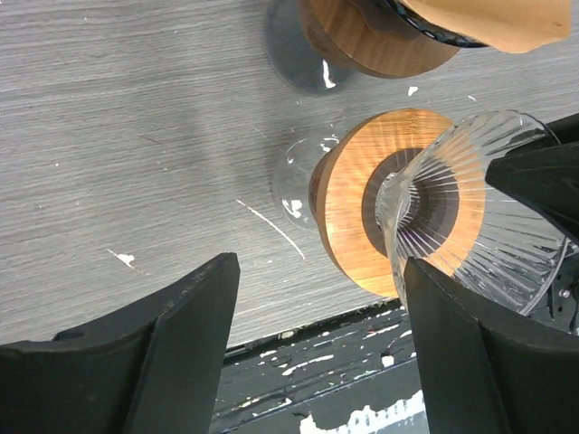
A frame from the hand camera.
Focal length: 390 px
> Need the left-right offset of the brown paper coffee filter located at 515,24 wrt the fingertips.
From here, 6.6 centimetres right.
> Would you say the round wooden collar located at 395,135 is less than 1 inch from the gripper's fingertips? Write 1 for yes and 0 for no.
0
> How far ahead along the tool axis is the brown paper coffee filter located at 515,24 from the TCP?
5.0 centimetres in the pointing direction.
